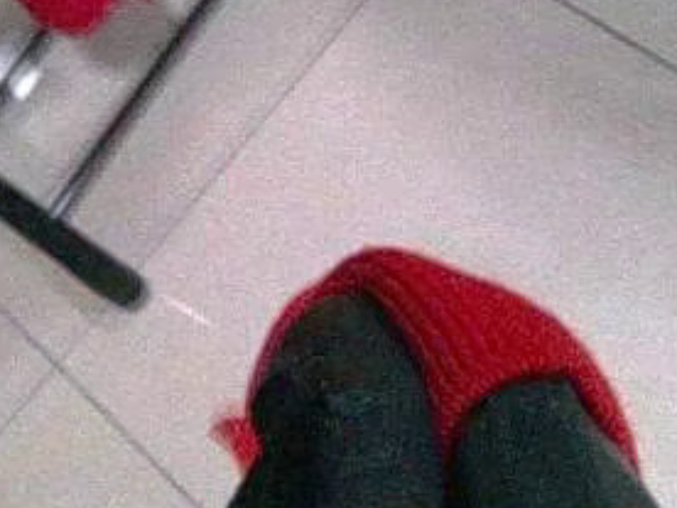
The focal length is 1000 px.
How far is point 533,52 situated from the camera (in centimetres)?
88.7

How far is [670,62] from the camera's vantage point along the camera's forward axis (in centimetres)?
85.5

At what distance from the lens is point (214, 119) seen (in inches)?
37.75

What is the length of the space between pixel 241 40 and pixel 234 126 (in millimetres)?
89

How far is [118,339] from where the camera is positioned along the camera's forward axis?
925 millimetres

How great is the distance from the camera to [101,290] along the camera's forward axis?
35.83 inches

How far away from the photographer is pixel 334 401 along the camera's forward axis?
69mm

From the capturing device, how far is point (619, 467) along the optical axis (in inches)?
2.73

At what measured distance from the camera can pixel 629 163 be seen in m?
0.841

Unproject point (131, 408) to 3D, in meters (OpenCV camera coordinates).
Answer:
(-0.188, 0.140, 0.903)

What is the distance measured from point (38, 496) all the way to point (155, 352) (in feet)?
0.552

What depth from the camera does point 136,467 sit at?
0.881 metres

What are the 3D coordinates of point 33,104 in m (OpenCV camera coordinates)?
(-0.314, -0.154, 1.024)

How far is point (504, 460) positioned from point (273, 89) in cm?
90.0

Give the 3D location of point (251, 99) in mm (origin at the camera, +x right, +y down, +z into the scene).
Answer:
(-83, -147, 953)
